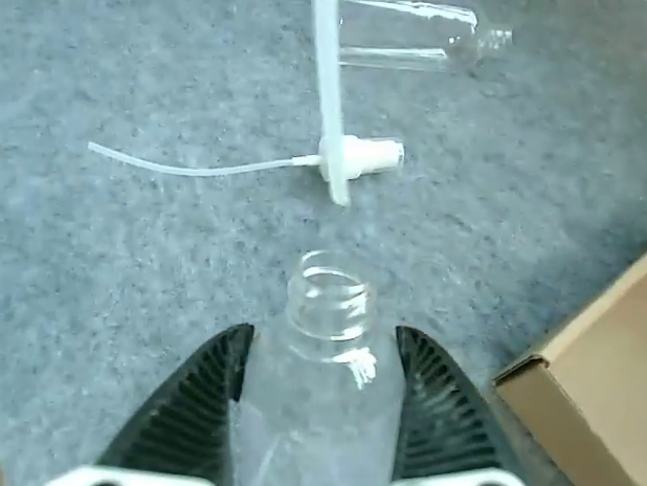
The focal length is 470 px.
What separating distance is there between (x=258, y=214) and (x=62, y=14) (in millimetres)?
179

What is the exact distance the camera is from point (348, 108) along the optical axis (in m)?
0.273

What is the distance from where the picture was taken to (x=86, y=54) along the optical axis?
0.269 m

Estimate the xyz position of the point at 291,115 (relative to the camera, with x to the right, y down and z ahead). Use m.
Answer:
(-0.018, -0.071, 0.265)

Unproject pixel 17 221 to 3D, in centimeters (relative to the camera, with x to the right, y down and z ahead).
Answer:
(-13.5, -0.9, 21.3)

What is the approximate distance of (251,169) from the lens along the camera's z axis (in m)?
0.243

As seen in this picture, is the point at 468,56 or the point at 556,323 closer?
the point at 556,323

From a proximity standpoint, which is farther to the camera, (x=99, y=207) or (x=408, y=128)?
(x=408, y=128)

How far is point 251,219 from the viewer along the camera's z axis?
0.748 feet

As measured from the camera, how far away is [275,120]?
0.261 metres

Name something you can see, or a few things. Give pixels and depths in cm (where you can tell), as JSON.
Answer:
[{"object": "uncapped bottle", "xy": [410, 42], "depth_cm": 30.9}, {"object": "clear bottle", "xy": [328, 309]}]

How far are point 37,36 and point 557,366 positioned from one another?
1.058 feet

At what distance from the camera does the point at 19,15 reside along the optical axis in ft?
0.912

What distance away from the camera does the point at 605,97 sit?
306mm

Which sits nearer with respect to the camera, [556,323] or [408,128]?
[556,323]

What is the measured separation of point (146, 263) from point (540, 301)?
184 millimetres

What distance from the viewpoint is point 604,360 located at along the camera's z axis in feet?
0.697

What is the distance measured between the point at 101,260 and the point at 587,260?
0.770 feet
